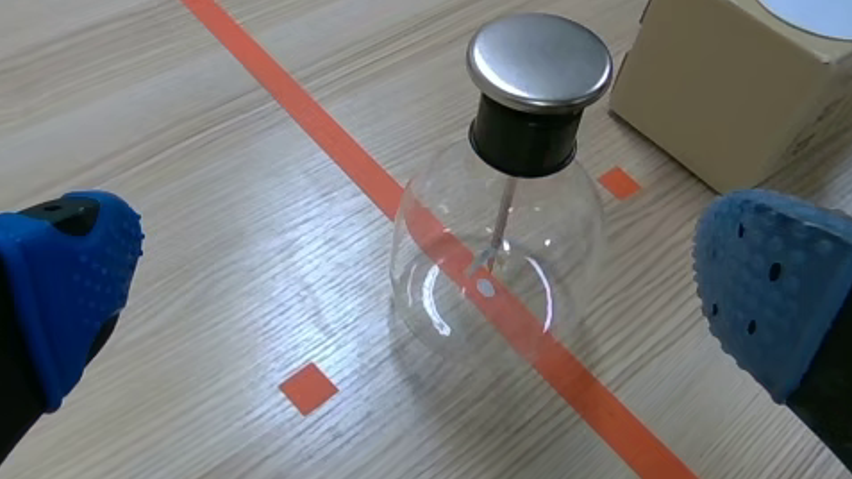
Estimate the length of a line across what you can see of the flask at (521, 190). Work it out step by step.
True size ≈ 7.6 cm
Endpoints: (416, 175), (598, 202)
Size in the image = √((598 − 416)² + (202 − 175)²) = 184 px
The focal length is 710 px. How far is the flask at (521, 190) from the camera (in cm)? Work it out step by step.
Depth = focal length × true size ÷ size in the image = 710 × 7.6 ÷ 184 = 29.3 cm
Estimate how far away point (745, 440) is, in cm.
31.0
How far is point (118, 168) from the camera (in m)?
0.403
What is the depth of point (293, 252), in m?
0.369
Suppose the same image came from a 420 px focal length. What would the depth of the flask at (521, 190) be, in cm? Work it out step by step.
Depth = focal length × true size ÷ size in the image = 420 × 7.6 ÷ 184 = 17.3 cm
